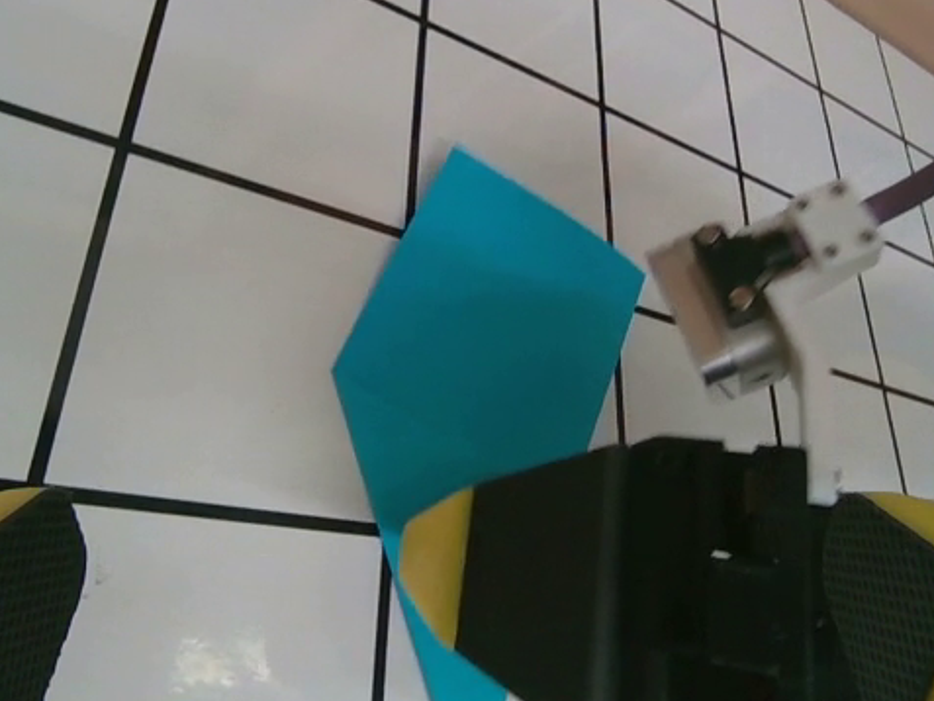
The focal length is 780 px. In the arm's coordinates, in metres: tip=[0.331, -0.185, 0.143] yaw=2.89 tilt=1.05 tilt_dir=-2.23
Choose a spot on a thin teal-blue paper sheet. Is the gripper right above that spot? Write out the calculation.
Thin teal-blue paper sheet: pixel (486, 339)
Spot straight below the gripper: (148, 577)
Error right in the picture ≈ 0.106 m
Error up in the picture ≈ 0.083 m
Picture right, in the arm's axes = (cos(yaw), sin(yaw)) = (cos(2.89), sin(2.89)) = (-0.969, 0.249)
Picture up, in the arm's axes = (-sin(yaw), cos(yaw)) = (-0.249, -0.969)
Move = error right × picture right + error up × picture up = 0.106 × (-0.969, 0.249) + 0.083 × (-0.249, -0.969) = (-0.123, -0.054) m
Target = tip + move = (0.331, -0.185) + (-0.123, -0.054) = (0.208, -0.239) m
Length of the move = √((-0.123)² + (-0.054)²) = 0.134 m
Lined up (within 0.02 m)? 0.134 ≥ 0.02, so no
